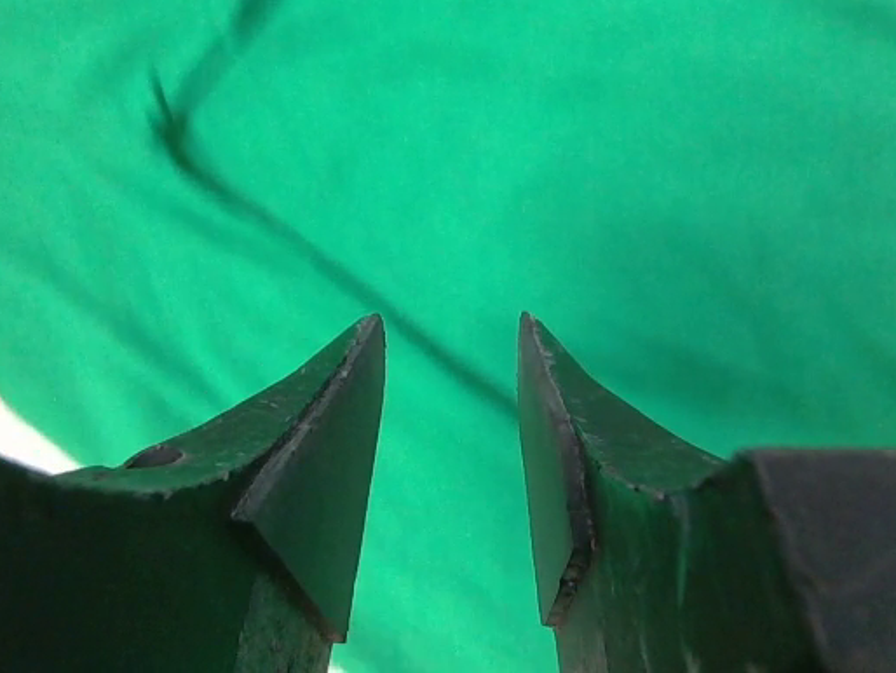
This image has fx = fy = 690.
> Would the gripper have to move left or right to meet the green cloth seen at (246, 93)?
Left.
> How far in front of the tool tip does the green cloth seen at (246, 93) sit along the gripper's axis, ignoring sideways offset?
0.109 metres or so.
